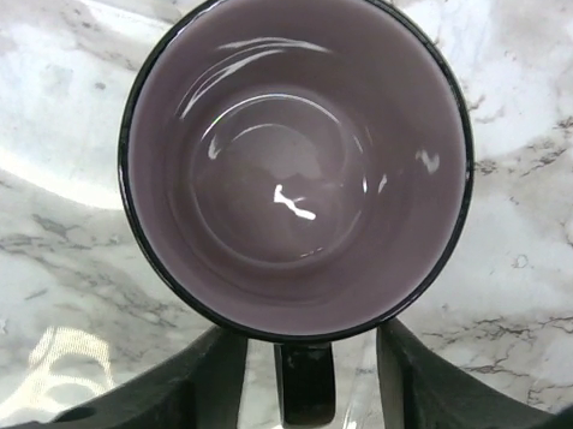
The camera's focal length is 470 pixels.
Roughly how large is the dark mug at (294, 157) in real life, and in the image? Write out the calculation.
Real size: about 8.8 cm
Endpoints: (181, 21), (413, 300)
Apparent size = sqrt((413 - 181)^2 + (300 - 21)^2) = 363 px
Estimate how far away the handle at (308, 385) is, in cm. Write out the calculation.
Real size: about 1.7 cm
Endpoints: (278, 388), (334, 384)
Apparent size = sqrt((334 - 278)^2 + (388 - 384)^2) = 56 px
Distance = focal length * real size / apparent size = 470 * 1.7 / 56 = 14.3 cm
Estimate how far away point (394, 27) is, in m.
0.117
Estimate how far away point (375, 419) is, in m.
0.224
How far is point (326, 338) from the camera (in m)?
0.122
